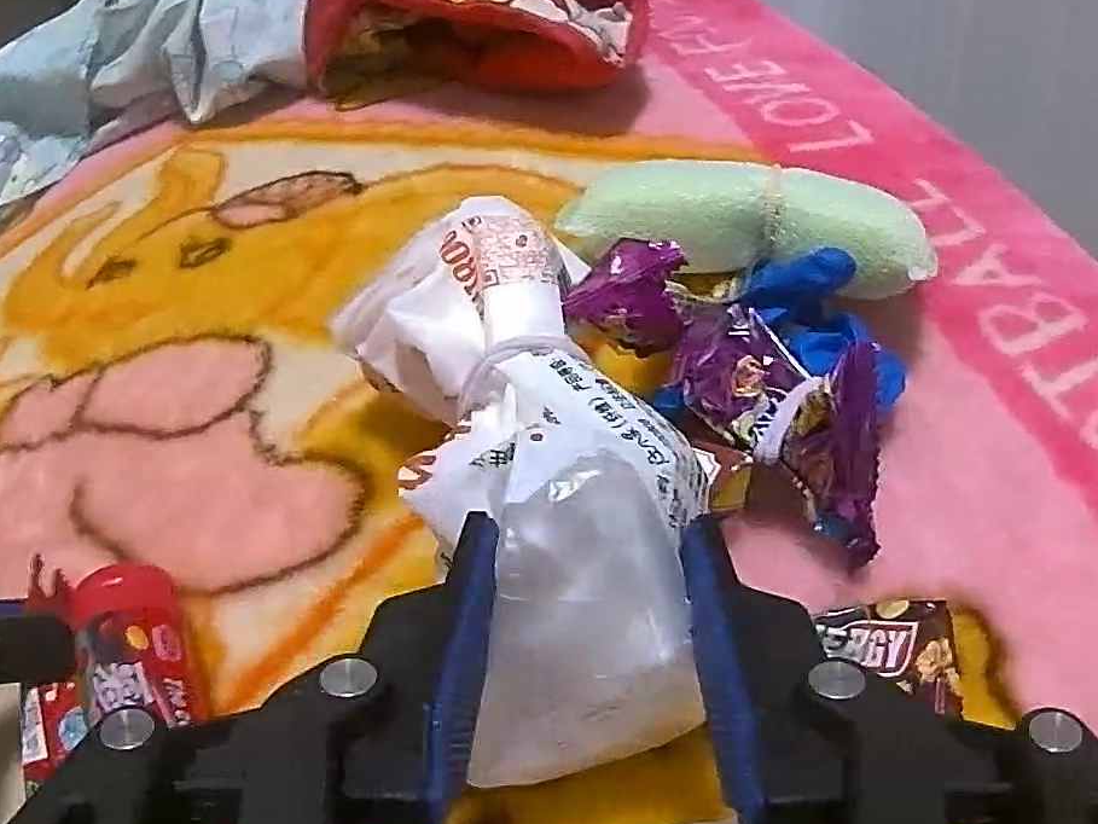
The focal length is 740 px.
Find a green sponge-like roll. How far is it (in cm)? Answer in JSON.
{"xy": [727, 213], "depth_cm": 24.0}
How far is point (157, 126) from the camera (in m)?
0.461
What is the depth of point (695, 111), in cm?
39.3
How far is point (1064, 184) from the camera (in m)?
0.830
